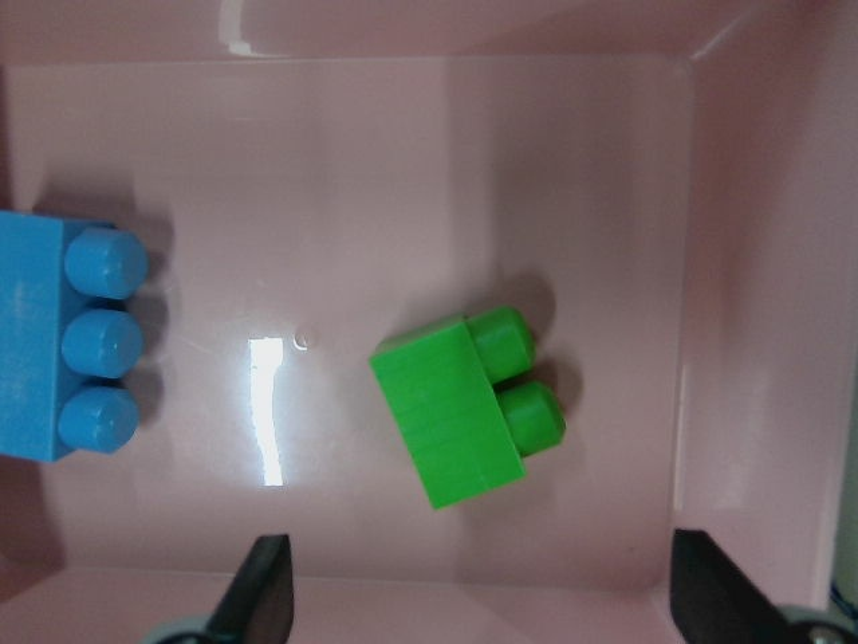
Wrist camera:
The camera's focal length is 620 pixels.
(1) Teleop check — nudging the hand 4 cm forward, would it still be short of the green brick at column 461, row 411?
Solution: yes
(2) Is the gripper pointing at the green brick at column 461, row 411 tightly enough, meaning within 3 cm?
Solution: yes
